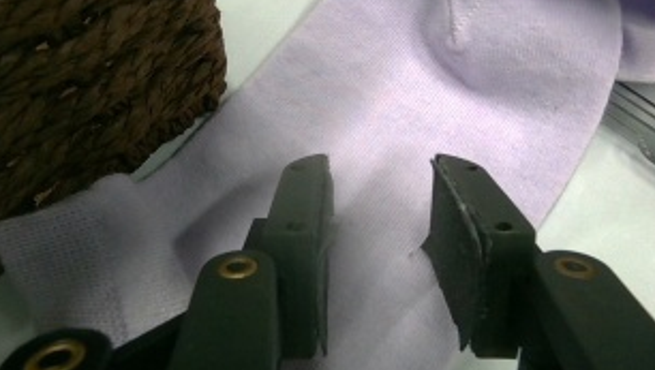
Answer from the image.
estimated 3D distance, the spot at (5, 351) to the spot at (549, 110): 127mm.
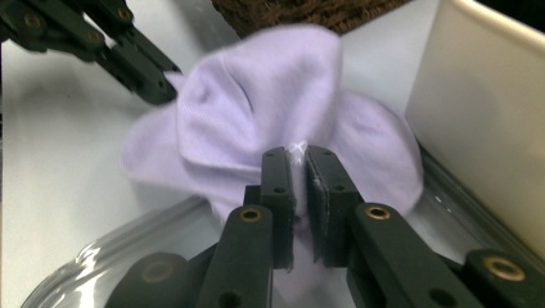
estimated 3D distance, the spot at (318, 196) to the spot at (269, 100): 42mm.
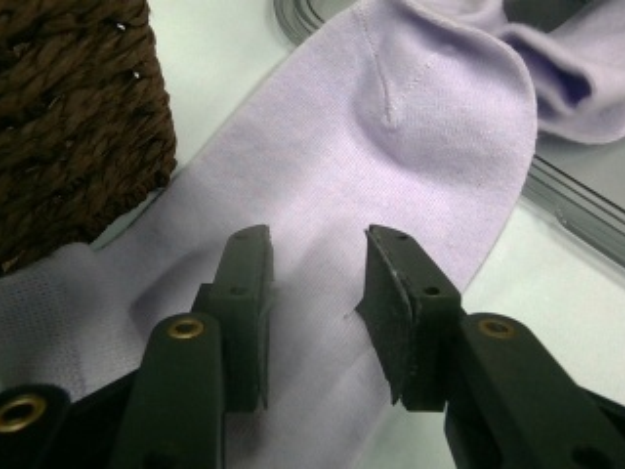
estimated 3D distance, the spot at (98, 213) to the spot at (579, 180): 144mm.
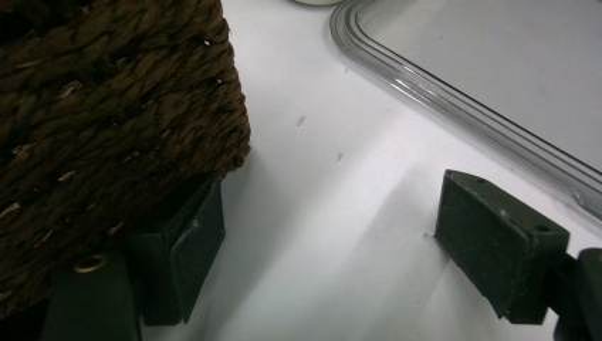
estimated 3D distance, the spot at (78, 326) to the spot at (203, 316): 47mm.
